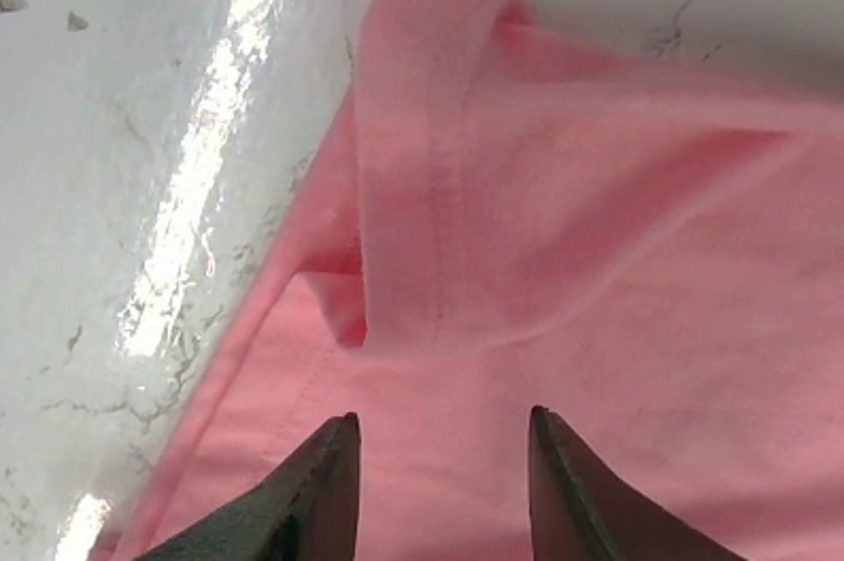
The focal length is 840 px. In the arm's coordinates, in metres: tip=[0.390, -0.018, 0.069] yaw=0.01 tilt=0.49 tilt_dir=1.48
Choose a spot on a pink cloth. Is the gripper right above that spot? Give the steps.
Pink cloth: at (828, 321)
Spot straight below the gripper: (434, 365)
Offset right in the image ~ 0.099 m
Offset up in the image ~ -0.003 m
Image right, in the arm's axes = (cos(yaw), sin(yaw)) = (cos(0.01), sin(0.01)) = (1.000, 0.010)
Image up, in the arm's axes = (-sin(yaw), cos(yaw)) = (-0.010, 1.000)
Move = offset right * image right + offset up * image up = 0.099 * (1.000, 0.010) + (-0.003) * (-0.010, 1.000) = (0.099, -0.002) m
Goal = tip + move = (0.390, -0.018) + (0.099, -0.002) = (0.489, -0.020) m
Distance to move = sqrt(0.099**2 + (-0.002)**2) = 0.099 m
Lined up (within 0.02 m)? 0.099 >= 0.02, so no
